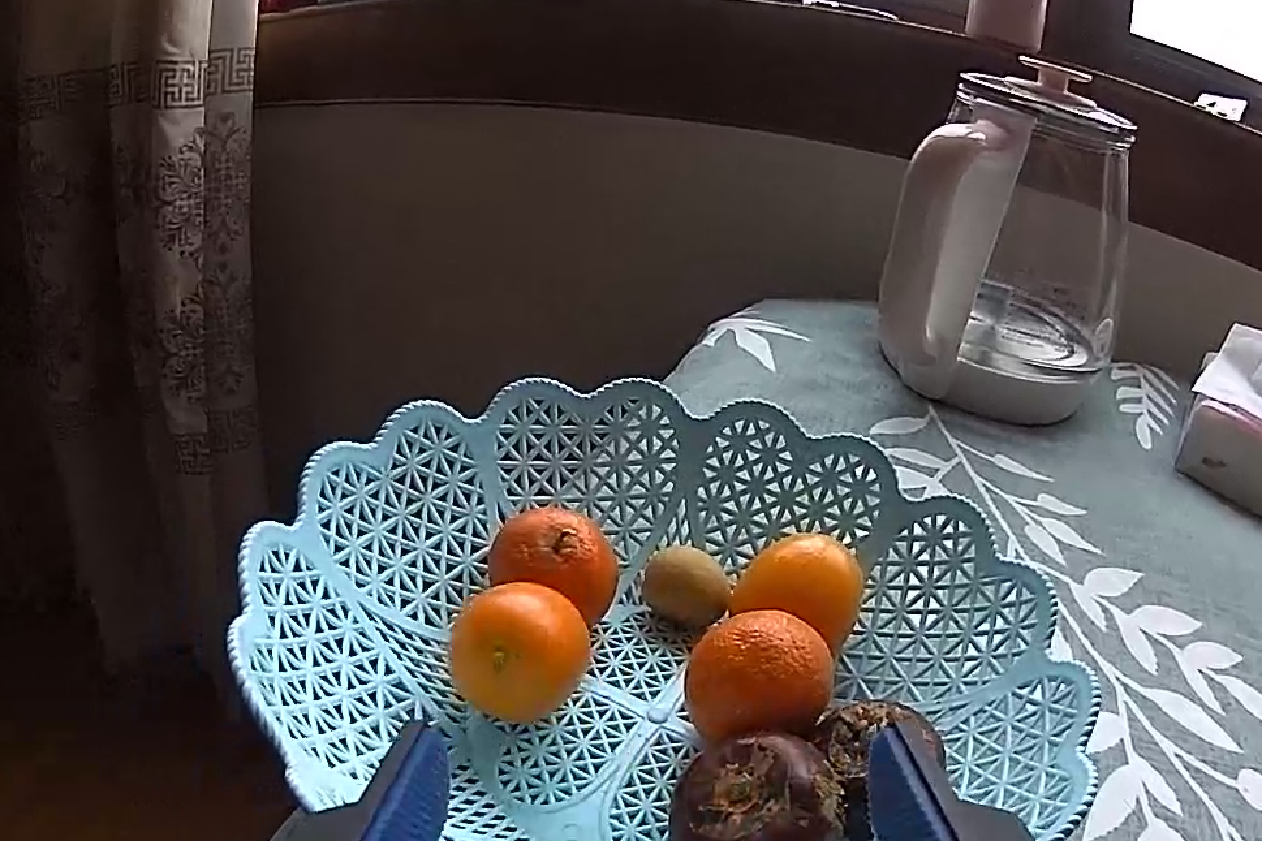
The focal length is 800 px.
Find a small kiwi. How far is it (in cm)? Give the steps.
Location: (684, 587)
Endpoints: (670, 626), (701, 550)
Size in pixels = √((701 - 670)² + (626 - 550)²) = 82 px
Real size ≈ 2.6 cm
Depth = focal length · real size / size in pixels = 800 · 2.6 / 82 = 25.4 cm
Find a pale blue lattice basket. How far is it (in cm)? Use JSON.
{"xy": [349, 591], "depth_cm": 20.9}
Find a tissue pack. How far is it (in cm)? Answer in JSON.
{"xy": [1252, 435], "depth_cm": 36.6}
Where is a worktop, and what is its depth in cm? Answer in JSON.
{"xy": [1245, 619], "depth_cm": 29.2}
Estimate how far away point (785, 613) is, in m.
0.213
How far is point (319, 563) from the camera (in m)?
0.201
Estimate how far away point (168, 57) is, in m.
0.571
